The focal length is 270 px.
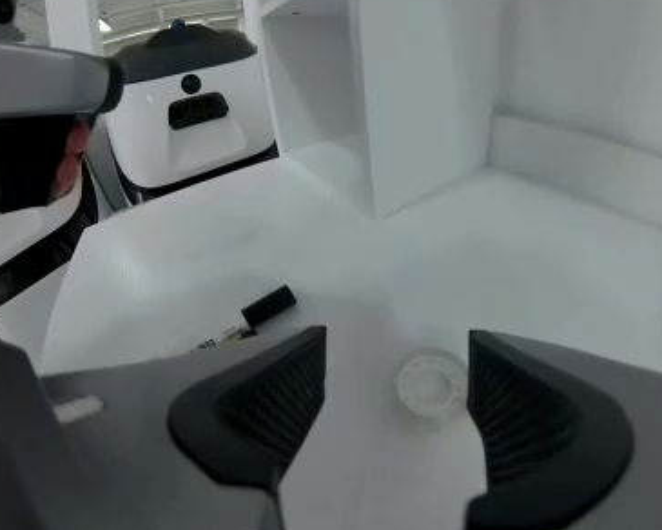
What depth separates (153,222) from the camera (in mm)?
378

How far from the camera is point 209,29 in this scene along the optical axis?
593mm

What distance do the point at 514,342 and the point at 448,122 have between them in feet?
0.914

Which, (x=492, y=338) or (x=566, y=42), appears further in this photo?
(x=566, y=42)

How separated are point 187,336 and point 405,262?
0.619ft

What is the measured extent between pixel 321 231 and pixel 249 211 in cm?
11.7

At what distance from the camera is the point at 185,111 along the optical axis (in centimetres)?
66.6

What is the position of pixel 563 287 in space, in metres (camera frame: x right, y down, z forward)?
(0.182, 0.029, 0.174)

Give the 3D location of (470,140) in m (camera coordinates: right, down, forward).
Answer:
(0.182, -0.161, 0.303)

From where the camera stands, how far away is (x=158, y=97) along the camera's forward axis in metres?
0.611

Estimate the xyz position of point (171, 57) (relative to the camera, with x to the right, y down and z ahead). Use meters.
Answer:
(-0.462, -0.510, 0.575)

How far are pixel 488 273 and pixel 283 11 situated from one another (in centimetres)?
43.2

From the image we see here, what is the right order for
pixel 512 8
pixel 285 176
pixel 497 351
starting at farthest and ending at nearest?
pixel 285 176, pixel 512 8, pixel 497 351

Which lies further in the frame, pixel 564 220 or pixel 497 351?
pixel 564 220

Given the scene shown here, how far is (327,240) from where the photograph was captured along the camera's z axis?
0.281 meters

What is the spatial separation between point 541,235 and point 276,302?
0.252 metres

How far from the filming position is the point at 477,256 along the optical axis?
222mm

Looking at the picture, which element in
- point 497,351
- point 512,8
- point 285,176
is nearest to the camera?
point 497,351

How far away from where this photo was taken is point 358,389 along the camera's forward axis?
0.166 metres

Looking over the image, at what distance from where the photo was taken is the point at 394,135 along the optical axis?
0.793 feet

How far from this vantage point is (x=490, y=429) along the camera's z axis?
0.084m

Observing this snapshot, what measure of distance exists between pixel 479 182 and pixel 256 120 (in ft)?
2.391

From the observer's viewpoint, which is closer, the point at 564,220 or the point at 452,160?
the point at 564,220
